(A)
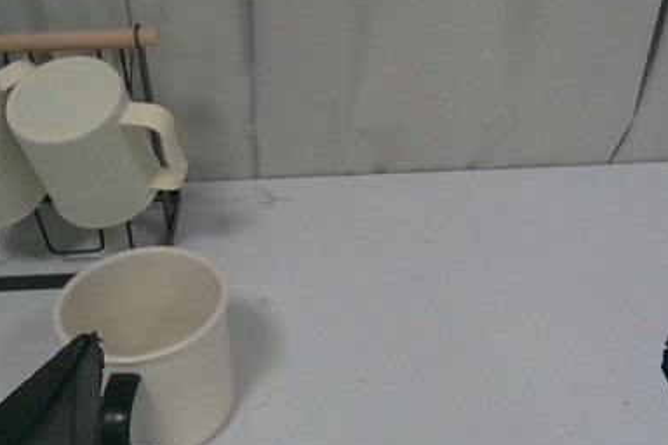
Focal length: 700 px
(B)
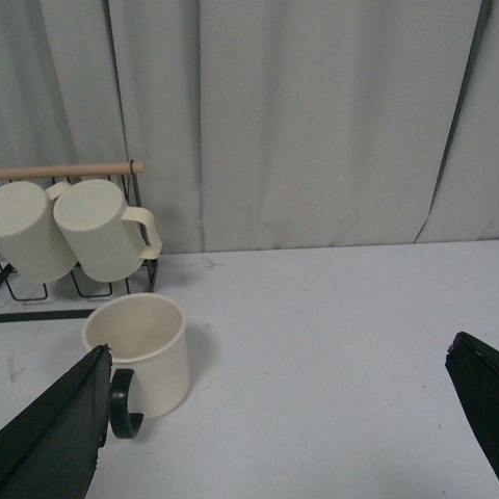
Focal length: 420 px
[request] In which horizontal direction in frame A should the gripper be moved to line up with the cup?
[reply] left
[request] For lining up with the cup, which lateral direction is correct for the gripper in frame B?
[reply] left
